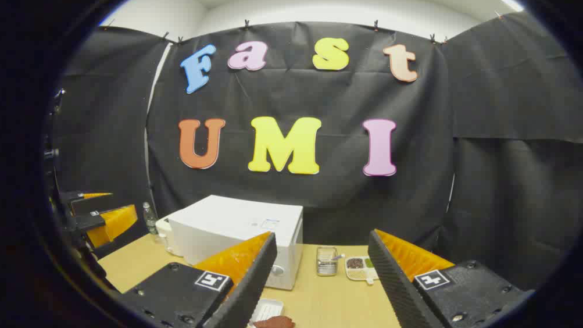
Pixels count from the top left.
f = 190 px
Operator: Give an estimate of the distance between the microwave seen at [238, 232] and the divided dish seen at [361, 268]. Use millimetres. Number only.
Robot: 492
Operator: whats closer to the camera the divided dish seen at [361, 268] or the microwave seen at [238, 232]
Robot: microwave
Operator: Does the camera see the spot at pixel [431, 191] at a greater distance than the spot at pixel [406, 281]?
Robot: Yep
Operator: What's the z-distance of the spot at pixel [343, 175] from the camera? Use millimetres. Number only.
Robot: 866
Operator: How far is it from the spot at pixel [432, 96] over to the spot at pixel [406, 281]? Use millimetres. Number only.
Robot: 1058
